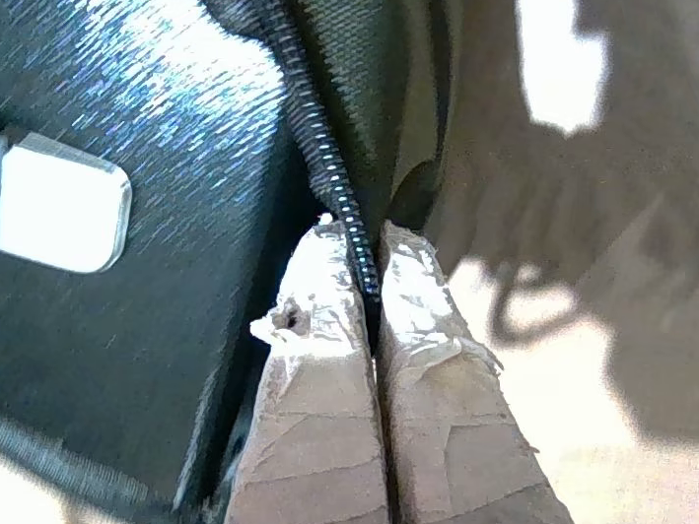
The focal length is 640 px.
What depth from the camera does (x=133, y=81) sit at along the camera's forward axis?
143 millimetres

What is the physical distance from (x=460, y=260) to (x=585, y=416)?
10.1 cm

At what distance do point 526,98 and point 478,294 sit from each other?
9.2 cm

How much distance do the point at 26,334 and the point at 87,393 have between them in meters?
0.02

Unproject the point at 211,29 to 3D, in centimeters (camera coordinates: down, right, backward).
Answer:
(-5.0, -3.0, -13.6)

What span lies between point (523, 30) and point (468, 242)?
9.5cm

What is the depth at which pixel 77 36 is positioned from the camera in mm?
142

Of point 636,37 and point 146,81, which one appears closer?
point 146,81

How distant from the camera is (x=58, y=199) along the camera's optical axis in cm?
15.4

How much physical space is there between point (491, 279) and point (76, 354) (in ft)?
0.65

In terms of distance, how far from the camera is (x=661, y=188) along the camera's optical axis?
0.28m

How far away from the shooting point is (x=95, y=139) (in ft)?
0.49

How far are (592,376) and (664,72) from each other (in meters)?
0.14

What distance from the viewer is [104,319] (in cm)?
16.5

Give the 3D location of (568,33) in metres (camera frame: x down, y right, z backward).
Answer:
(-0.094, 0.090, -0.271)

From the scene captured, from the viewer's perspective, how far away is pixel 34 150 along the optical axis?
0.15m

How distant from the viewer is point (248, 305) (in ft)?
0.51

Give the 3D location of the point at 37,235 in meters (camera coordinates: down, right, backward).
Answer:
(-0.007, -0.080, -0.159)

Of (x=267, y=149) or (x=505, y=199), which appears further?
(x=505, y=199)

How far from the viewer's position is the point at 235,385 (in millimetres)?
165

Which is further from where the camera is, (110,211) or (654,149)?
(654,149)
